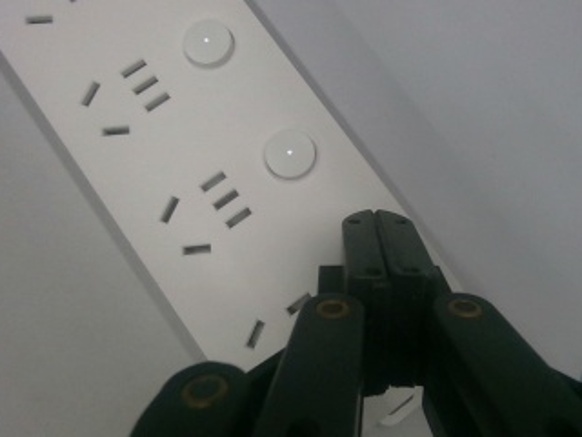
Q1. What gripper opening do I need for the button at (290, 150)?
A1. 14 millimetres

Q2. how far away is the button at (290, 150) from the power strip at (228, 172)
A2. 18 millimetres

